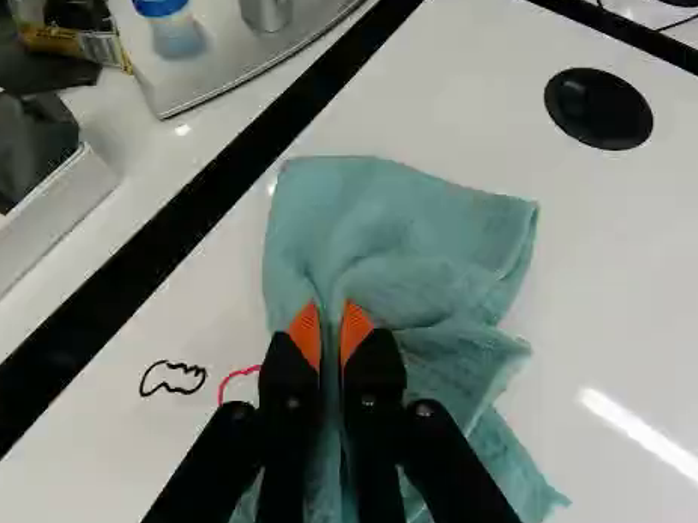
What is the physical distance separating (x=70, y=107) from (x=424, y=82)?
351mm

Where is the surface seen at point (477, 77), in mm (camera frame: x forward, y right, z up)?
(317, 111, 160)

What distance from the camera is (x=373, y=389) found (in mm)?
132

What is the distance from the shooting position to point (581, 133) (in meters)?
0.30

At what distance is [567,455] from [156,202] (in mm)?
349

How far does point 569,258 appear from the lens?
25.6 cm

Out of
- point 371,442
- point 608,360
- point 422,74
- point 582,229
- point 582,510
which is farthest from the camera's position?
point 422,74

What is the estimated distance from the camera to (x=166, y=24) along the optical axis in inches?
13.94

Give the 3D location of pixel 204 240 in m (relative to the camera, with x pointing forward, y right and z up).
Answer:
(0.242, -0.100, 0.015)

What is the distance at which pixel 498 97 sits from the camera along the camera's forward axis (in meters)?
0.31

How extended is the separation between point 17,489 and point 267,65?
386 mm

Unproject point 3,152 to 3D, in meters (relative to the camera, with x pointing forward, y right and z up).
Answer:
(0.253, -0.263, 0.083)

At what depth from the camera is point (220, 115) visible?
13.70 inches

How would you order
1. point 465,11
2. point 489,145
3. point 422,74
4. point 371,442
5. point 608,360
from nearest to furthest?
point 371,442
point 608,360
point 489,145
point 422,74
point 465,11

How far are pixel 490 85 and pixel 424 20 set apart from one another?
9.6cm

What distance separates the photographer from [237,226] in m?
0.25

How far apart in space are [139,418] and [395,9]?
18.92 inches

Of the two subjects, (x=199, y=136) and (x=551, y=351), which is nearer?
(x=551, y=351)

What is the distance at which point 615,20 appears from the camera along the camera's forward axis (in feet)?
1.16

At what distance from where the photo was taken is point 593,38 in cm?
34.4

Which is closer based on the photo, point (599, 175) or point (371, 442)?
point (371, 442)

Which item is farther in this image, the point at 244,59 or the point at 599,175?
the point at 244,59
